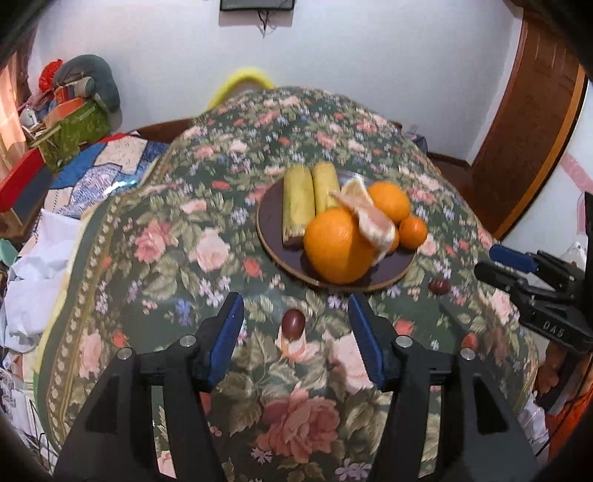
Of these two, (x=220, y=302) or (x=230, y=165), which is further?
(x=230, y=165)

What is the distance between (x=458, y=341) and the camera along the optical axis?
177 millimetres

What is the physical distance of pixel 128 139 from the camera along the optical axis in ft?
2.100

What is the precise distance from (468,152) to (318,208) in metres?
2.420

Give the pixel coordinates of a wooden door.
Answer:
(534,129)

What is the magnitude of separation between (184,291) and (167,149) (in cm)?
45.8

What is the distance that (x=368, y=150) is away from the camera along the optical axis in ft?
1.458

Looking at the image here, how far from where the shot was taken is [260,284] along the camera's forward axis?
0.207 metres

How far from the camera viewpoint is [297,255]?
227mm

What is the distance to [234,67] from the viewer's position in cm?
102.0

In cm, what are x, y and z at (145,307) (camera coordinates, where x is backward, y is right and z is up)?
(-16.3, -13.4, -6.1)

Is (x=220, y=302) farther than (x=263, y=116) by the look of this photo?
No

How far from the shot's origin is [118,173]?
1.877ft

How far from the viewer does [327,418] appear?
0.424 ft

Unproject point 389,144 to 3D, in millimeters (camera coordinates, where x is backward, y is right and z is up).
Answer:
(-470, 216, 222)

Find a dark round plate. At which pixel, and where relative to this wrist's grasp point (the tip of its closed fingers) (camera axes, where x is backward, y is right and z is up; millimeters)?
(270, 237), offset (-105, -28, 36)

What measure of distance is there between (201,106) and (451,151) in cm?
215.4

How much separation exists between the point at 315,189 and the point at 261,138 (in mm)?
222

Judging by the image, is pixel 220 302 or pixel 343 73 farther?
pixel 343 73
